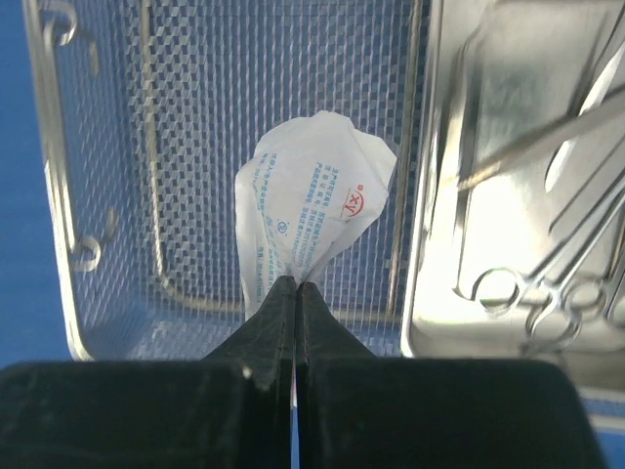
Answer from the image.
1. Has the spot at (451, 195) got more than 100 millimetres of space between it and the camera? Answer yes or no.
yes
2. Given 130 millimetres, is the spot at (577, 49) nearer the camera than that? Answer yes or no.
no
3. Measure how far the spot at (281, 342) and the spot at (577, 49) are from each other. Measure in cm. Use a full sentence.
The straight-line distance between the spot at (281, 342) and the spot at (577, 49) is 23.9 centimetres.
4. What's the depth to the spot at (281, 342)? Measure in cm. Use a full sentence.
The z-distance from the camera to the spot at (281, 342) is 8.9 centimetres.
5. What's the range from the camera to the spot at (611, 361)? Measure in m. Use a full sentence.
The z-distance from the camera to the spot at (611, 361) is 0.255 metres.
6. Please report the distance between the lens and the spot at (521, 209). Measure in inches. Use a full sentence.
From the viewpoint of this photo, the spot at (521, 209) is 9.8 inches away.
